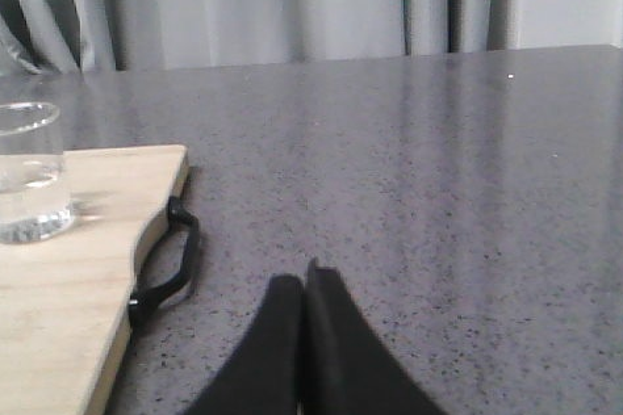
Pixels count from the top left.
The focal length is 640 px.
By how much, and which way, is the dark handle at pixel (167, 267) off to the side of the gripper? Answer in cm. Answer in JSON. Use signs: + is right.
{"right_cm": -7}
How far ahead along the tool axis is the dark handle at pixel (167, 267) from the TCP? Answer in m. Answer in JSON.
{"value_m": 0.19}
